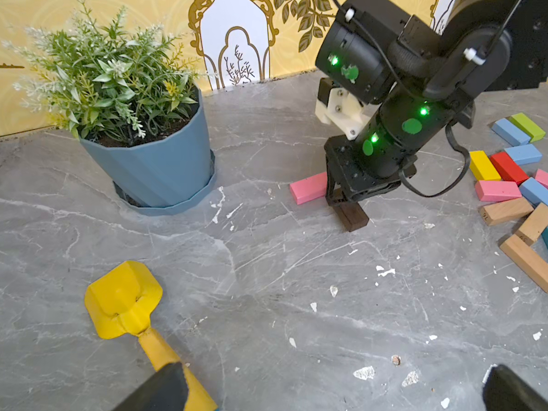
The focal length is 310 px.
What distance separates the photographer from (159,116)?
1.161 feet

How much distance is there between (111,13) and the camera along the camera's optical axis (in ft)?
1.665

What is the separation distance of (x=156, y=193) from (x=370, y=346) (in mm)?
299

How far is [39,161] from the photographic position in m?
0.516

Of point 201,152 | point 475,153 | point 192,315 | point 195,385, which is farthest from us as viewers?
point 475,153

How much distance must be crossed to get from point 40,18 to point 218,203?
13.38 inches

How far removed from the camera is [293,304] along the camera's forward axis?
1.167ft

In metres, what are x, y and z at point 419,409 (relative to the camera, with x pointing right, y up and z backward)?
(0.143, -0.188, -0.280)

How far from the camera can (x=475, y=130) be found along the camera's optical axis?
511 mm

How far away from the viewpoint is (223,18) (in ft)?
1.833

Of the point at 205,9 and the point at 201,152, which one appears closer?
the point at 201,152

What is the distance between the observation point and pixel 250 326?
346 mm

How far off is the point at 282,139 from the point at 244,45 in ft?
0.684

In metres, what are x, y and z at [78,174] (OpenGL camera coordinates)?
(-0.270, 0.042, -0.497)

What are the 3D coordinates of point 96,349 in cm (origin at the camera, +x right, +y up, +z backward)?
(-17.4, -13.7, -34.9)

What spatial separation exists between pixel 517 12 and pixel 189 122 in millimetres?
305

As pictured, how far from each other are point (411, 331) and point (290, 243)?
0.176 m

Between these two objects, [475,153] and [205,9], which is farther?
[205,9]

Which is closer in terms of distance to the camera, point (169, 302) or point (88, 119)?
point (88, 119)

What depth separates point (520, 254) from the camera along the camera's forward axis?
13.74 inches

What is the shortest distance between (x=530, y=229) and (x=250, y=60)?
557 mm

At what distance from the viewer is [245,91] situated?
1.983 feet

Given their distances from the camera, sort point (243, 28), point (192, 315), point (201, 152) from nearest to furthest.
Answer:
1. point (192, 315)
2. point (201, 152)
3. point (243, 28)
